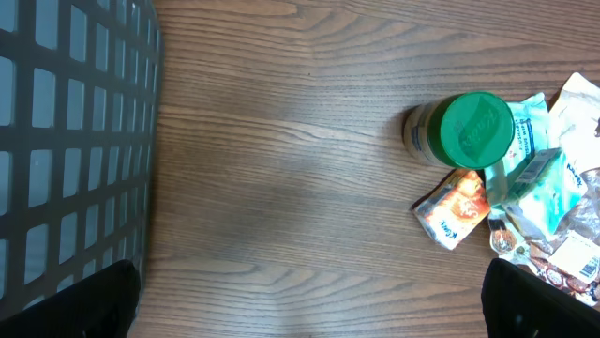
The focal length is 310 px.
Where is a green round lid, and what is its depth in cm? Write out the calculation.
Location: (478, 122)
Edges: (477, 92), (477, 168)
Span in pixels = 168 - 92 = 76 px
Physical span ≈ 6.3 cm
Depth = focal length × physical span / span in pixels = 310 × 6.3 / 76 = 25.7 cm
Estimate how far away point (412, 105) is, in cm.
33.3
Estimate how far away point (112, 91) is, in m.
0.21
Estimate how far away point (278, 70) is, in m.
0.32
